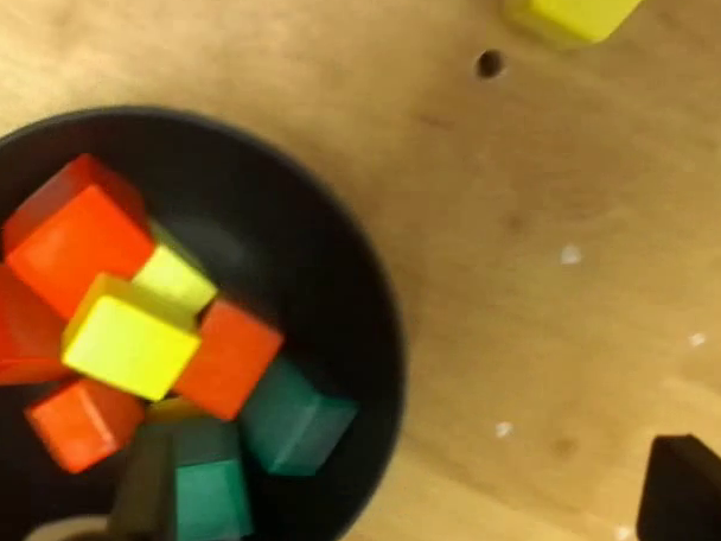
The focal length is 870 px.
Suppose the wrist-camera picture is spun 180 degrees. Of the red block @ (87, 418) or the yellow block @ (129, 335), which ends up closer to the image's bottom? The yellow block.
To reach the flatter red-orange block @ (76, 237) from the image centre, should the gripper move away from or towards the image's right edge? Away from.
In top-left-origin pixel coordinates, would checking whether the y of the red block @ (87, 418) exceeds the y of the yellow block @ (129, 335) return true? Yes.
